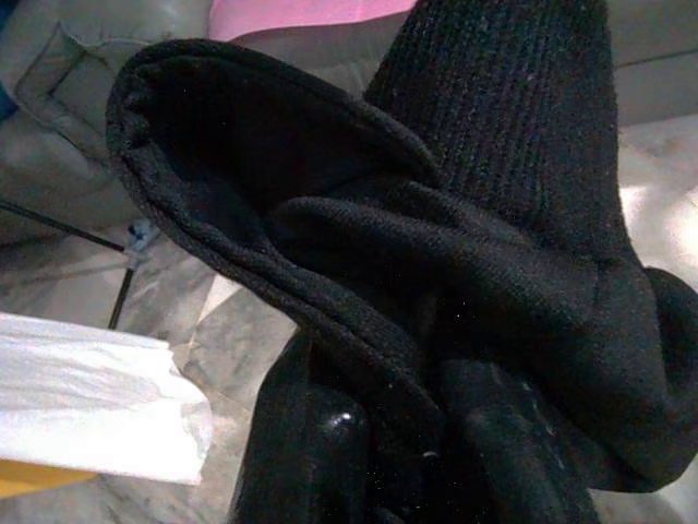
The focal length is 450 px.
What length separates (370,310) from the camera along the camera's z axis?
2.47 inches

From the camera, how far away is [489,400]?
0.06 metres

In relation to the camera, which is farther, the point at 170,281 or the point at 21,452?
the point at 170,281

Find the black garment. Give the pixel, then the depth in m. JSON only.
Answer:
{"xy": [491, 219], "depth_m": 0.072}

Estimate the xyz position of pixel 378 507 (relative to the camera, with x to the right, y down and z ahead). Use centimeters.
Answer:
(0.4, 3.7, 6.6)

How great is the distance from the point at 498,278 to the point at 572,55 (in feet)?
0.14

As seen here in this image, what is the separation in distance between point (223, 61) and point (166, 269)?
3.944 feet

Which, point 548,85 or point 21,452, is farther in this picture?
point 21,452

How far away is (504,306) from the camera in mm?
64

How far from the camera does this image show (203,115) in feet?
0.22

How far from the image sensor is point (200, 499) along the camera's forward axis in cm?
86.0

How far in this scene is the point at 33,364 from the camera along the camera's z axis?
0.55 m

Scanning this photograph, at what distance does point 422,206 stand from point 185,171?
36 mm

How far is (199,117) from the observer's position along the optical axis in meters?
0.07

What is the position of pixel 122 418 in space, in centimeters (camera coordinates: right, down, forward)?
(-29.9, 20.5, 57.7)

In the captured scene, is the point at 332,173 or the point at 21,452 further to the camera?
the point at 21,452

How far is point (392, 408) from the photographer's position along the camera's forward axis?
0.06m

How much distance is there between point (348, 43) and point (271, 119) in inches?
25.55
